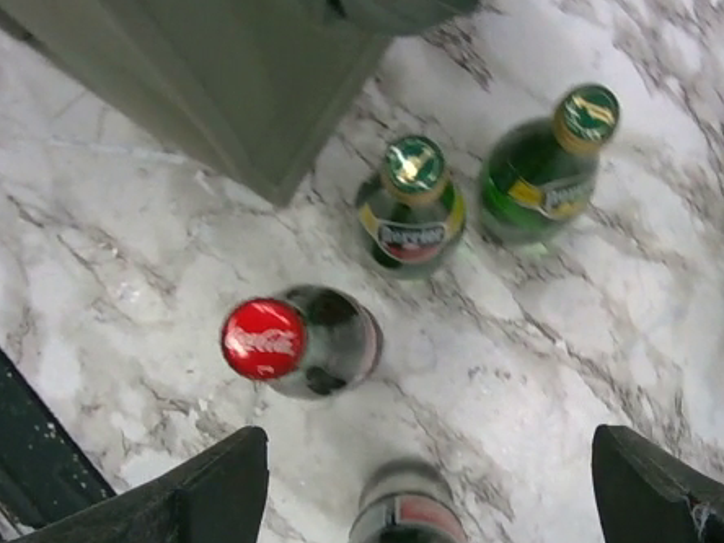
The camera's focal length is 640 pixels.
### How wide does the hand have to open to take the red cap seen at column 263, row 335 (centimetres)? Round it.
About 3 cm, judging by the image.

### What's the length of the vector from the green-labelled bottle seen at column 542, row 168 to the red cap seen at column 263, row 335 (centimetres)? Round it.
approx 18 cm

